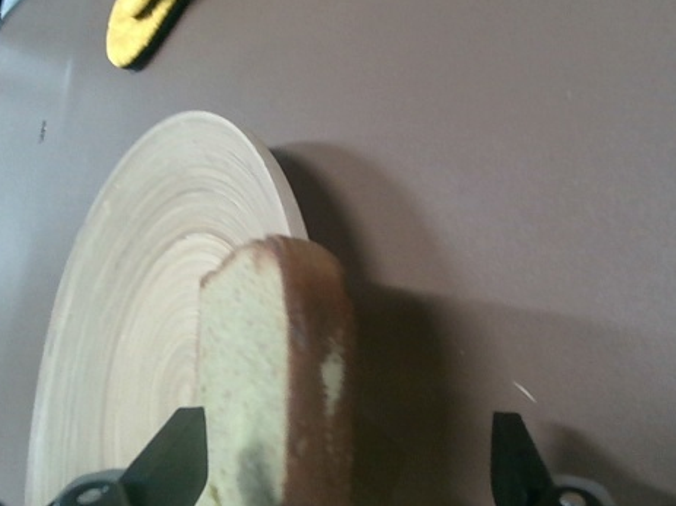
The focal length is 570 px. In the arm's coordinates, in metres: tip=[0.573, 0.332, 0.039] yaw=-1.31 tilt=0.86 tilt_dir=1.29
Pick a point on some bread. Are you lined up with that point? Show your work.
Bread: at (275, 311)
Going straight down, the gripper lands at: (353, 435)
Gap right in the picture ≈ 0.001 m
Gap up in the picture ≈ 0.034 m
Picture right, in the arm's axes = (cos(yaw), sin(yaw)) = (cos(-1.31), sin(-1.31)) = (0.258, -0.966)
Picture up, in the arm's axes = (-sin(yaw), cos(yaw)) = (0.966, 0.258)
Move = gap right × picture right + gap up × picture up = 0.001 × (0.258, -0.966) + 0.034 × (0.966, 0.258) = (0.033, 0.008) m
Goal = tip + move = (0.573, 0.332) + (0.033, 0.008) = (0.606, 0.340) m
Distance to move = √(0.033² + 0.008²) = 0.034 m
Lined up (within 0.02 m)? 0.034 ≥ 0.02, so no
